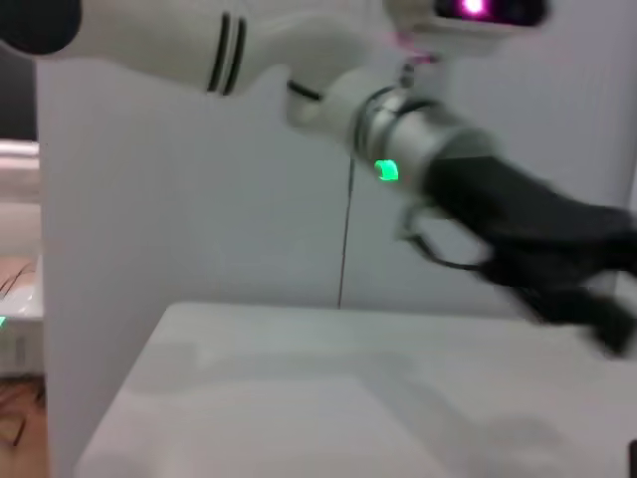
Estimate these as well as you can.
Find out if the surface at (212,260) is farther than 2000 mm from the camera
No.
Which one is less deep in the scene, the surface at (218,464) or the surface at (84,95)? Answer in a sentence.
Measured from the camera, the closer of the surface at (218,464) and the surface at (84,95) is the surface at (218,464).
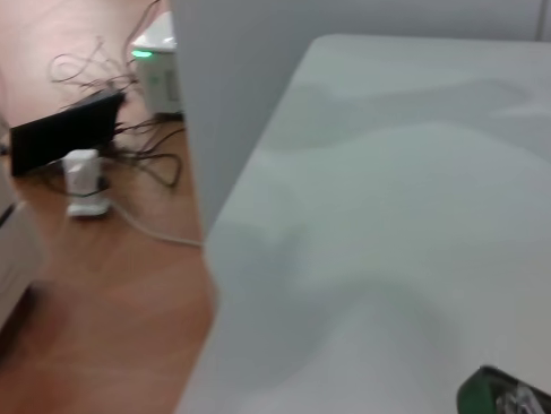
Find out if the surface at (70,28) is farther than 5000 mm from the camera
No.
Which one is less deep in the scene, the surface at (384,208) or the surface at (160,292)? Answer in a sentence.
Measured from the camera, the closer of the surface at (384,208) and the surface at (160,292) is the surface at (384,208).
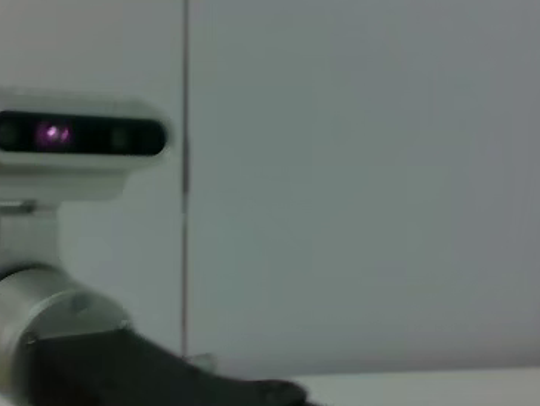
Find out if the surface at (153,209) is farther than 1500 mm from the camera
No.
